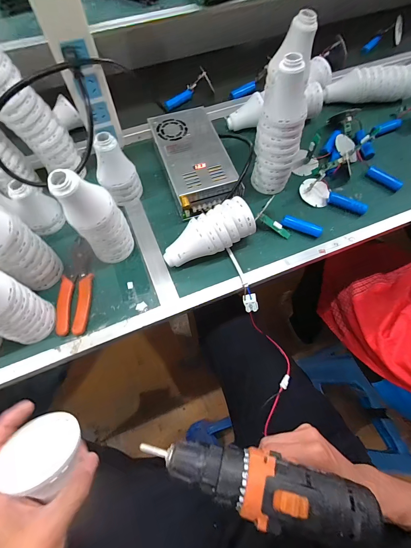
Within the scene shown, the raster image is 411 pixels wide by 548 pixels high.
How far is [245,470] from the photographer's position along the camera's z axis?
24.2 centimetres

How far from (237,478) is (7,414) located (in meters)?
0.222

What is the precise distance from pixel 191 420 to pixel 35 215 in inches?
35.23

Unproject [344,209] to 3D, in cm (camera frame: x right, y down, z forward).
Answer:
(25.4, -11.8, 49.9)

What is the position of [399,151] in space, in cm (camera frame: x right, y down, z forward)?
(40.2, -25.3, 56.5)

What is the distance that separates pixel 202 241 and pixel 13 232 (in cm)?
24.7

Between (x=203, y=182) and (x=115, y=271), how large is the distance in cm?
21.2

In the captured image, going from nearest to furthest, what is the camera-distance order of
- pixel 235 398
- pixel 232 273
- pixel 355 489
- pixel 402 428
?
1. pixel 355 489
2. pixel 232 273
3. pixel 235 398
4. pixel 402 428

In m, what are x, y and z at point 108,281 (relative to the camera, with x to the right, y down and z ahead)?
(-0.157, 0.012, 0.442)

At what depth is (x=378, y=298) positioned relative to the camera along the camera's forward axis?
23.66 inches

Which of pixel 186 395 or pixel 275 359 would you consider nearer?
pixel 275 359

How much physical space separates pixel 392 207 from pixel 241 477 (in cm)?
52.6

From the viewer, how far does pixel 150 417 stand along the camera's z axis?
3.400 feet

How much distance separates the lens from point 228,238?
0.420 m

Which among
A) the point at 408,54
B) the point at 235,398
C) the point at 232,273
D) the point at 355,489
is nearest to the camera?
the point at 355,489

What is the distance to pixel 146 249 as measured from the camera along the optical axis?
465 mm

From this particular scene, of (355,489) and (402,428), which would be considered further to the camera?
(402,428)

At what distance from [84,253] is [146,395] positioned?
2.572ft

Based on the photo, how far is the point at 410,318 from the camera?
52.8 centimetres

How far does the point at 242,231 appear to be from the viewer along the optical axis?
428mm

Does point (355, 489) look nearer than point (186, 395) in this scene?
Yes

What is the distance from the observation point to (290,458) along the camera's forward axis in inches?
11.16

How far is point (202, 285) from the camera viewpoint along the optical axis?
44.2 centimetres
